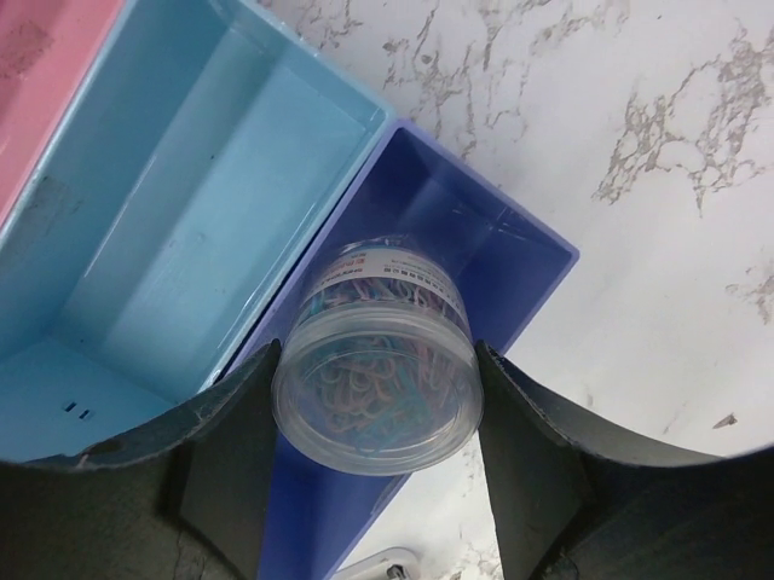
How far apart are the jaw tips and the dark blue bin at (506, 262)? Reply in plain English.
I'd put it at 7.1cm.
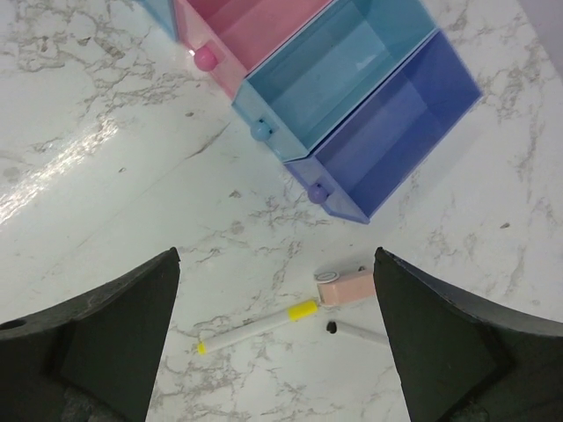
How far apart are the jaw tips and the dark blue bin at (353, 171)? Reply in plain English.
I'd put it at 22.7cm.
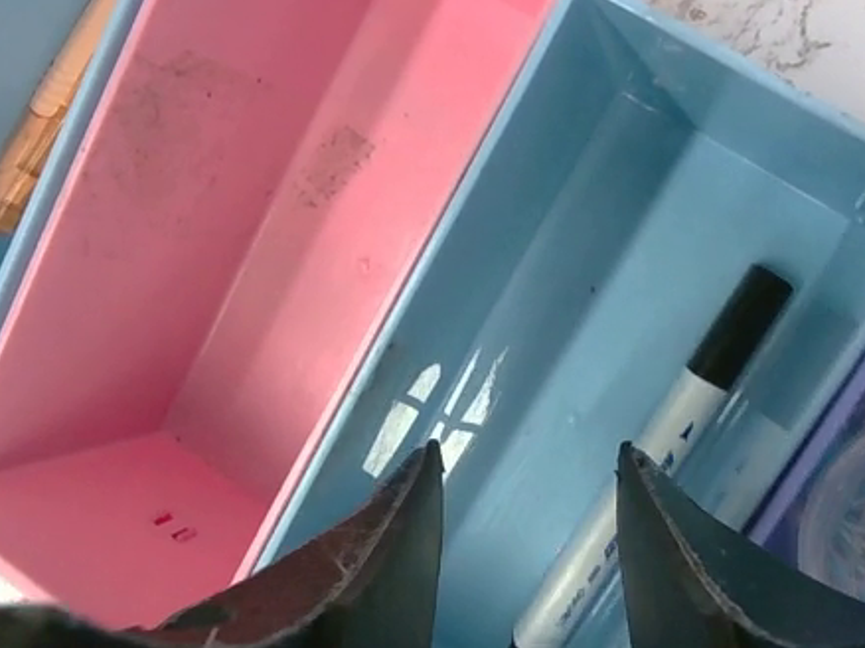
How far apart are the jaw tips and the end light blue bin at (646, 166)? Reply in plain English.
I'd put it at 8.9cm.
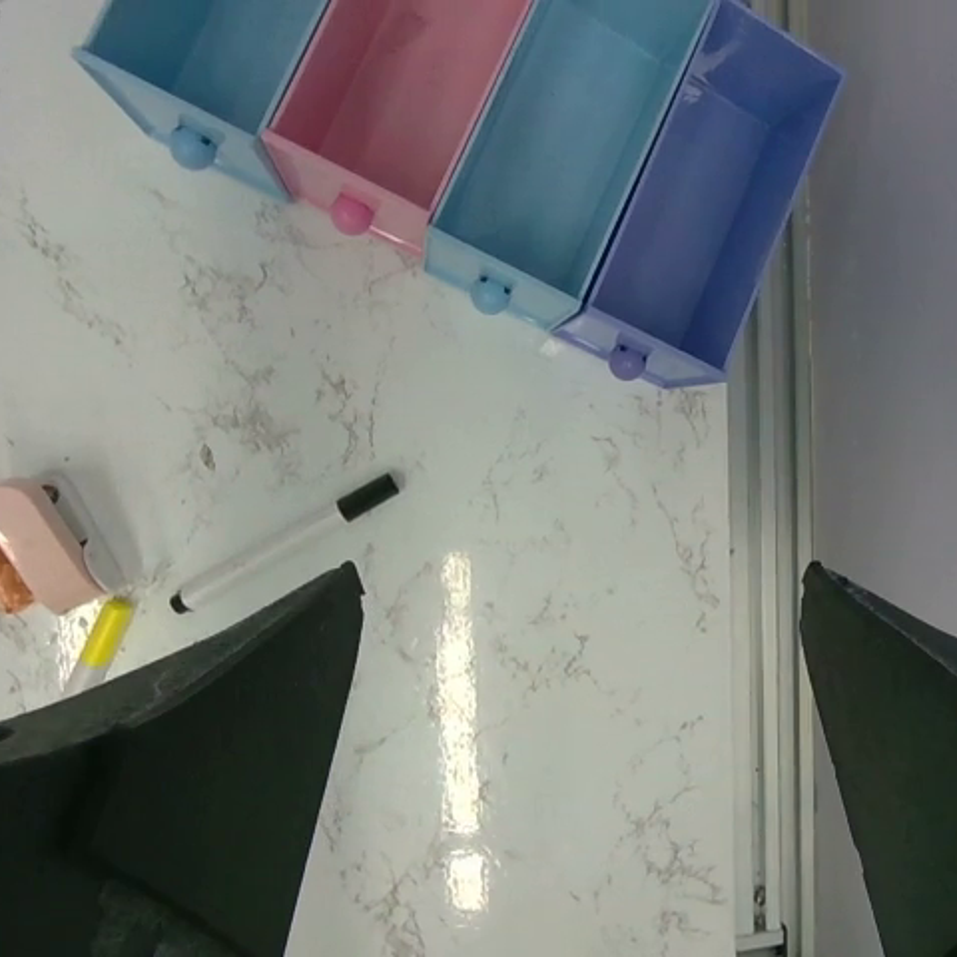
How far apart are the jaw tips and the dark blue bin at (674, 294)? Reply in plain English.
I'd put it at 31.4cm.
